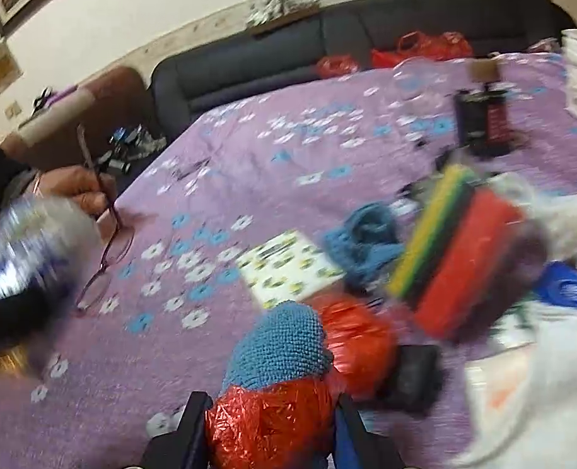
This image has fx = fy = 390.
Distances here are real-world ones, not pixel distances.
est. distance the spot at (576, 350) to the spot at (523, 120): 0.36 metres
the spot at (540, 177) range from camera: 0.29 metres
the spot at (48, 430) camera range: 0.22 metres
